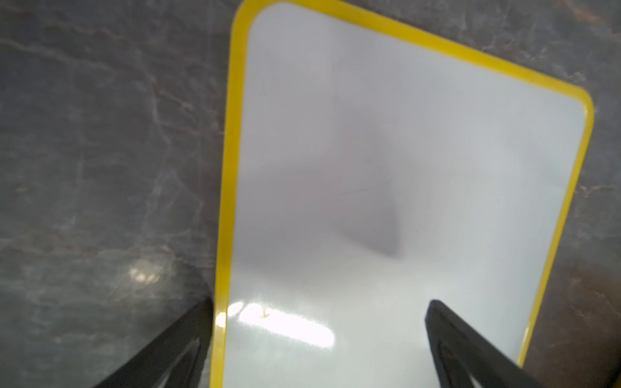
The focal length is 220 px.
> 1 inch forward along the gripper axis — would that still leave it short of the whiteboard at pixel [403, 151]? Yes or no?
yes
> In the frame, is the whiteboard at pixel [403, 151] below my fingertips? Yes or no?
No.
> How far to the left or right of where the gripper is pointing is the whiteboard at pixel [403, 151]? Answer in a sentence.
I'd say 1.7 inches to the right.
